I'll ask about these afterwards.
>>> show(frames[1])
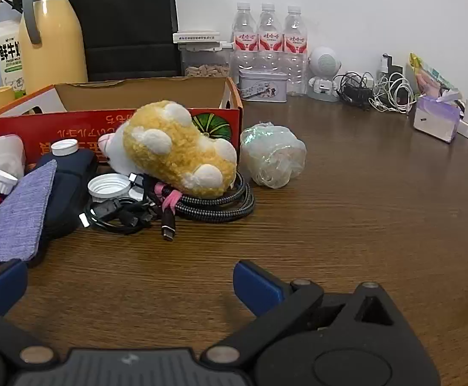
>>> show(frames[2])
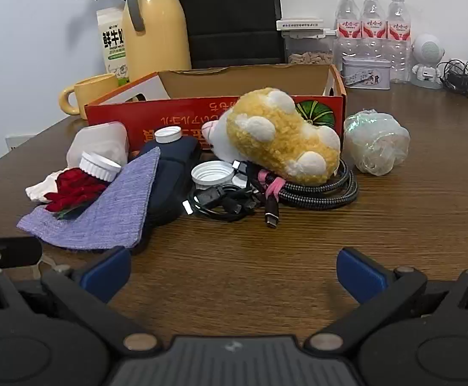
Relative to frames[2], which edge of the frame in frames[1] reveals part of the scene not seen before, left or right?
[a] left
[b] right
b
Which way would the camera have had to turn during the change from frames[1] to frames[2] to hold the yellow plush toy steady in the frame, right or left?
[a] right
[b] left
a
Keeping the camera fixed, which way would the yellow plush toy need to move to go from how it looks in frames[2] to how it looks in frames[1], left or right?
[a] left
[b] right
a
